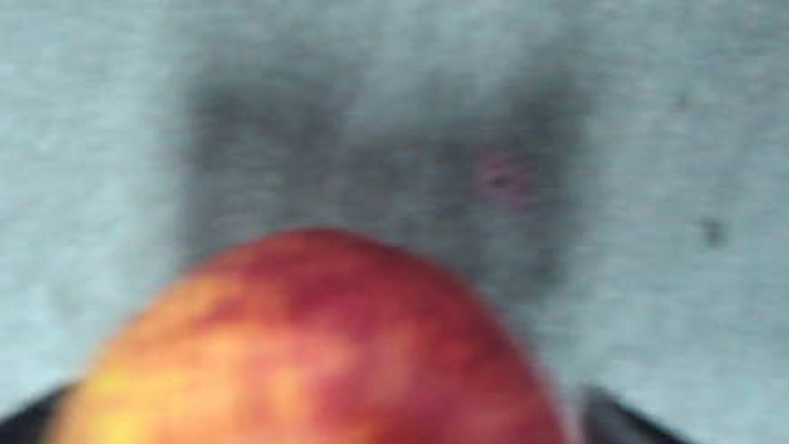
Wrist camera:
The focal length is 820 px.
<question>How far off is the apple seen at (316, 439) from the hand's fingertips? Roughly is fine.</question>
<answer>2 inches</answer>
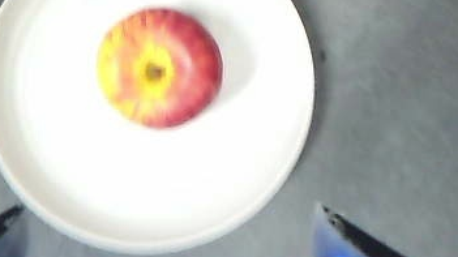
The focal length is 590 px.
<question>How far off is the plate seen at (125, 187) from the hand's fingertips? Roughly is fine.</question>
<answer>9 inches</answer>
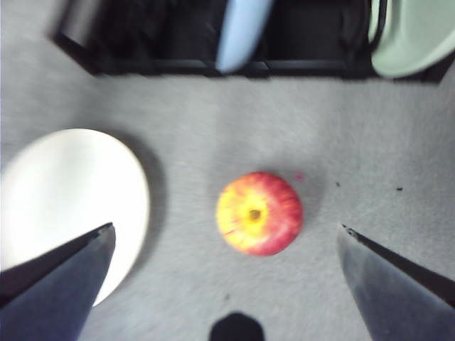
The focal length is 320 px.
<question>How far off is the apple from the hand's fingertips? Roughly is fine.</question>
<answer>5 inches</answer>
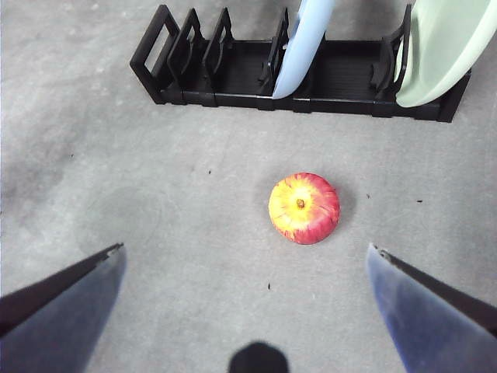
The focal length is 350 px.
<question>How far off is the apple from the hand's fingertips? Roughly is fine.</question>
<answer>8 inches</answer>
